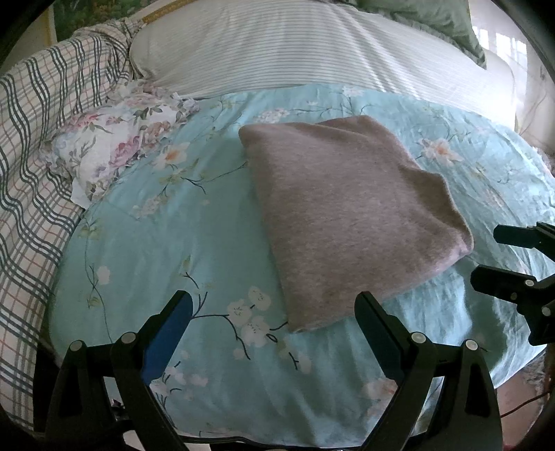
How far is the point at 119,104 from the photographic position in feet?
1.29

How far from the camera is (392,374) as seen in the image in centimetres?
6.2

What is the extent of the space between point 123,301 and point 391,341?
0.27 metres

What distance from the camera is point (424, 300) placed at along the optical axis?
168 mm

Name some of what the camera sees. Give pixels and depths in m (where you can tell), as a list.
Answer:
- striped pillow (295, 49): 0.416 m
- plaid quilt (38, 139)
- crumpled floral cloth (114, 146): 0.376 m
- folded mauve-grey garment (347, 215): 0.200 m
- turquoise floral sheet (146, 243): 0.263 m

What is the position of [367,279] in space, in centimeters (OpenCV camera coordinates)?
(8.0, 3.9, 16.5)

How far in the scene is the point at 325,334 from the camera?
165 mm

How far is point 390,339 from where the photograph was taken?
7.1 cm

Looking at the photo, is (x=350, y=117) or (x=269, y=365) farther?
(x=350, y=117)

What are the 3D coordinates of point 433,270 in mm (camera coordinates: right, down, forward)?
(152, 35, 160)

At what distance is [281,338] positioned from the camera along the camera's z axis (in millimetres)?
168

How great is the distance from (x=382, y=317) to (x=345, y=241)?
10.9 cm

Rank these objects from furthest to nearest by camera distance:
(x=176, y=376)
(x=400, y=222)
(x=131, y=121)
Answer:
(x=131, y=121)
(x=400, y=222)
(x=176, y=376)

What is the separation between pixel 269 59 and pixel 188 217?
1.619 ft

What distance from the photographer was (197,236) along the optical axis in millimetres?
258

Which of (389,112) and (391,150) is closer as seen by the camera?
(391,150)

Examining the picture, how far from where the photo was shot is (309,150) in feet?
0.89

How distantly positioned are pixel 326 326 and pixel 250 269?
95 mm
